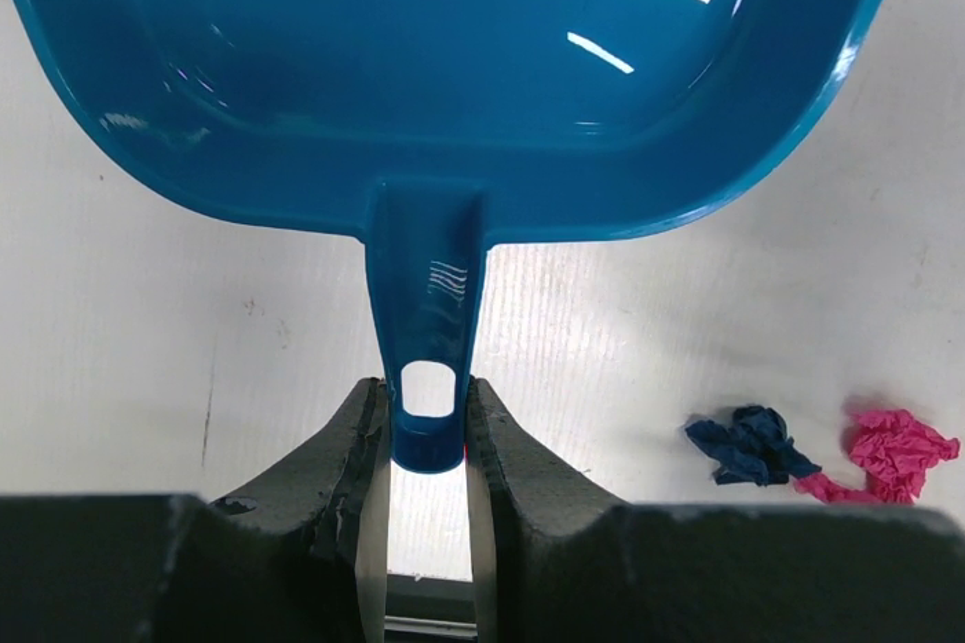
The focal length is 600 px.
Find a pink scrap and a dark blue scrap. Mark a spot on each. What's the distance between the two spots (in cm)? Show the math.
Pink scrap: at (898, 446), depth ≈ 31.5 cm
Dark blue scrap: at (752, 446), depth ≈ 29.5 cm
Difference in the image plane ≈ 8.7 cm
Depth difference = 31.5 - 29.5 = 2.0 cm
Distance = sqrt(difference in the image plane^2 + depth difference^2) = sqrt(8.7^2 + 2.0^2) = 8.9 cm
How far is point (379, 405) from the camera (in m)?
0.122
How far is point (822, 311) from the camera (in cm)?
30.9
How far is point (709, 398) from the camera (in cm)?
30.8
